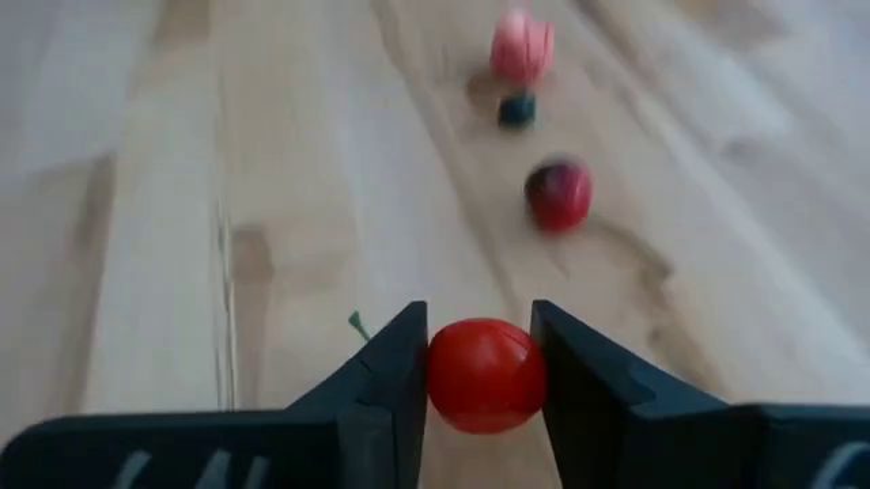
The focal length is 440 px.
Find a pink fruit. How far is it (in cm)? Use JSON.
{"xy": [524, 45], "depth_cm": 17.9}
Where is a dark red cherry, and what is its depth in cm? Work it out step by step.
Location: (558, 193)
Edge pixels: (558, 160), (558, 234)
Size in pixels = 234 − 160 = 74 px
Actual size ≈ 2.4 cm
Distance from the camera = focal length × actual size / size in pixels = 440 × 2.4 / 74 = 14.3 cm
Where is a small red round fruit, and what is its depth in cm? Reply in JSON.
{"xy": [485, 376], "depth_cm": 8.5}
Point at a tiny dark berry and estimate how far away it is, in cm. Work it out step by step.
Location: (515, 109)
Edge pixels: (517, 91), (517, 129)
Size in pixels = 129 − 91 = 38 px
Actual size ≈ 1.5 cm
Distance from the camera = focal length × actual size / size in pixels = 440 × 1.5 / 38 = 17.4 cm
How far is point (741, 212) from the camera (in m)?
0.152
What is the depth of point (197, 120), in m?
0.194
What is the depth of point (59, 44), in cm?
23.3
